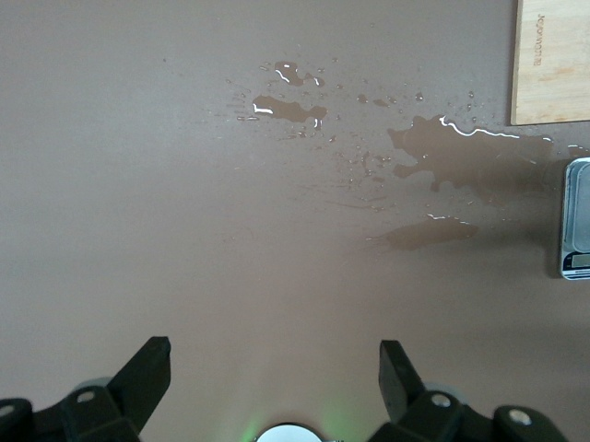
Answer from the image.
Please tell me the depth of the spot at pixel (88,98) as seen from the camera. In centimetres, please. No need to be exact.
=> 59 cm
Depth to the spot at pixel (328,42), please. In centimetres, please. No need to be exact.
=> 55 cm
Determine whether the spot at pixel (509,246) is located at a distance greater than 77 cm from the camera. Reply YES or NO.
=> NO
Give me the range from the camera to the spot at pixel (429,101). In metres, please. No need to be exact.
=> 0.56 m
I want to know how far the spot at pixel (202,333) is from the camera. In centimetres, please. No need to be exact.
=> 67 cm
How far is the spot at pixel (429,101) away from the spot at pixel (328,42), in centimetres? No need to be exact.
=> 18 cm
